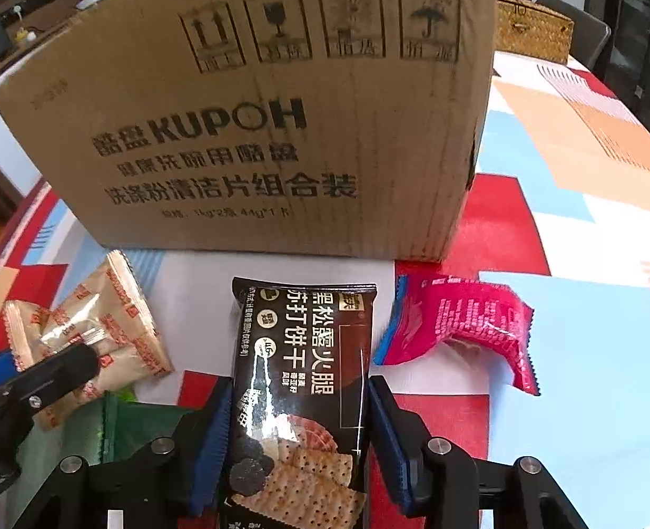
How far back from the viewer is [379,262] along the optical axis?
0.567 ft

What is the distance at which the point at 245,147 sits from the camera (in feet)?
0.385

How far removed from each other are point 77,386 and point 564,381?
0.751 feet

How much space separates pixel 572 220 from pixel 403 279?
140mm

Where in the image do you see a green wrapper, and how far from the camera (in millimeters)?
(137,423), 112 millimeters

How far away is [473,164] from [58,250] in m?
0.317

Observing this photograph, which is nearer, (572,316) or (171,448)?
(171,448)

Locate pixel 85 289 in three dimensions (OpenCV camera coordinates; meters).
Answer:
(-0.115, 0.009, 0.125)

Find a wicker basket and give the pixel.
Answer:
[532,33]

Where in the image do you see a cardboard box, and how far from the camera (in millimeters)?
(243, 117), 105 millimeters

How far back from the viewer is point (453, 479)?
0.060m

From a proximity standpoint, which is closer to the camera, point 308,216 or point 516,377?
point 516,377

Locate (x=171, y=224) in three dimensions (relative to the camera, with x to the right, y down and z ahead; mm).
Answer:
(-85, -24, 166)

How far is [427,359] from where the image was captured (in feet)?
0.463

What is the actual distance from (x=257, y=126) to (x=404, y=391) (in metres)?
0.124

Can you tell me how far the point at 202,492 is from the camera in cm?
6.2

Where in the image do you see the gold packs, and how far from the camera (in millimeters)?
(116,313), 128 millimeters

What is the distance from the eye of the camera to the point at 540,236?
173 millimetres

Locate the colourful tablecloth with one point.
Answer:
[585, 228]

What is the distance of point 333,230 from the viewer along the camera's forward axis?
0.154m

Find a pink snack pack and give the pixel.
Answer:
[459, 323]

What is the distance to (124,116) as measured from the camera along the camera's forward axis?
10.5 centimetres

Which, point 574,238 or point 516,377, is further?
point 574,238
